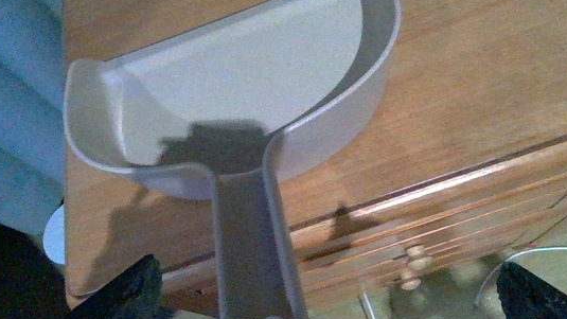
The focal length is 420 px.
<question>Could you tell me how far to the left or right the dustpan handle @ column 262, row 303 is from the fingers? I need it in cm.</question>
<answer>The off-center distance of the dustpan handle @ column 262, row 303 from the gripper centerline is 2.0 centimetres left.</answer>
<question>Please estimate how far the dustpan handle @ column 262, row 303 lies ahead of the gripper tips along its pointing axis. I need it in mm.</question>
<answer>Only counting the approach direction, the dustpan handle @ column 262, row 303 is forward of the fingertip plane by 39 millimetres.</answer>
